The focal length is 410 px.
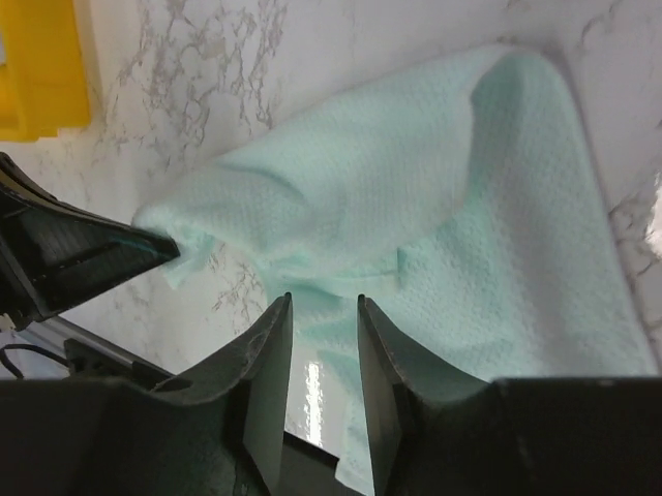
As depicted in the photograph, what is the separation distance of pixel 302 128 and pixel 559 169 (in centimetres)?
14.0

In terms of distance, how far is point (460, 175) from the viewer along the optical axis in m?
0.188

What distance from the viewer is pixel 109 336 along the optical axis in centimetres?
47.9

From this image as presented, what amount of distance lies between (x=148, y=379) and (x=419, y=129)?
40.0 centimetres

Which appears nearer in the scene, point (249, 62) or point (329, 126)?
point (329, 126)

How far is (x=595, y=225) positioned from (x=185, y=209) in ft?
0.727

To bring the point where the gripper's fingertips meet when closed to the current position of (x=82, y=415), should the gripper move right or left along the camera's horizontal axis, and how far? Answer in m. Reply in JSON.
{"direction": "left", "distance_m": 0.018}

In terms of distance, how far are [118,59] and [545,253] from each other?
1.189ft

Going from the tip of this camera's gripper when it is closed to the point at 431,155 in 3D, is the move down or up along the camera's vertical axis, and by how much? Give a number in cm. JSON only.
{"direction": "up", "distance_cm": 6.7}

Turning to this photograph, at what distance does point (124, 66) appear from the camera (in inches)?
13.42

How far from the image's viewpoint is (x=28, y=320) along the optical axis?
229mm

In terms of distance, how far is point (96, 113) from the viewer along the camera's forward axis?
380mm

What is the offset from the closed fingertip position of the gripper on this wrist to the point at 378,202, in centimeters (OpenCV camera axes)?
(2.8, -4.6, 7.0)

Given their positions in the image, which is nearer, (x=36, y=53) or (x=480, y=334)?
(x=480, y=334)

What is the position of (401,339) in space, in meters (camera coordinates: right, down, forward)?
(0.018, 0.022, 0.101)

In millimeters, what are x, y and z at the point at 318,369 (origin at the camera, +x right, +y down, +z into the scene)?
(-8, 90, 303)

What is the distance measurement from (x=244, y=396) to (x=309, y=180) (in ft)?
0.632

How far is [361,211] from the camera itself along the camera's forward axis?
0.225 metres

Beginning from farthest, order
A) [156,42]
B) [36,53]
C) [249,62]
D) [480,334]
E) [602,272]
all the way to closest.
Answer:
[36,53] → [156,42] → [249,62] → [480,334] → [602,272]

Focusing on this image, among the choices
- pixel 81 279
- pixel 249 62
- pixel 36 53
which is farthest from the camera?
pixel 36 53

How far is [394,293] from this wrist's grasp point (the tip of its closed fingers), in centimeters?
10.6

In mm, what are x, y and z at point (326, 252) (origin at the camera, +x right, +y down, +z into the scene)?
(-2, 2, 232)

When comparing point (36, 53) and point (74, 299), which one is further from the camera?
point (36, 53)

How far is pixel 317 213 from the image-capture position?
24.5cm

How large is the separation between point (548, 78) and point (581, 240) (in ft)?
0.249

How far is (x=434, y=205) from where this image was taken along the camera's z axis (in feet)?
0.649

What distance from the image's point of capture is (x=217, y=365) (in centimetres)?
8.5
